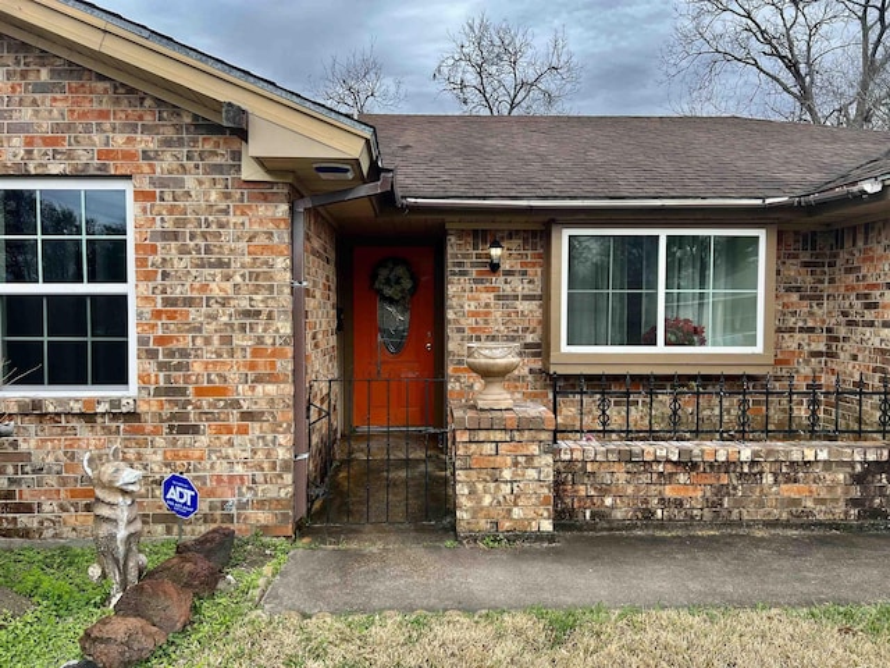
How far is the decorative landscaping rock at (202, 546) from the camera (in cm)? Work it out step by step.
Edge pixels: (179, 544), (228, 564)
Actual size ~ 33.3 cm
Apparent size = sqrt((228 - 179)**2 + (564 - 544)**2) = 53 px
Focal length ~ 600 px
Depth = focal length * actual size / apparent size = 600 * 33.3 / 53 = 377.0 cm
